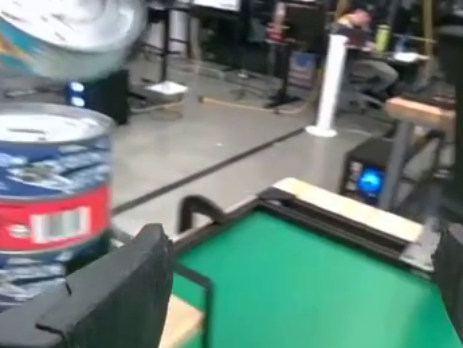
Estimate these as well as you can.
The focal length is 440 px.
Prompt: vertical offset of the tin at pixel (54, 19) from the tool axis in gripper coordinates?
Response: 5.3cm up

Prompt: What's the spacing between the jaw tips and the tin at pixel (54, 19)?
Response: Approx. 18.4cm

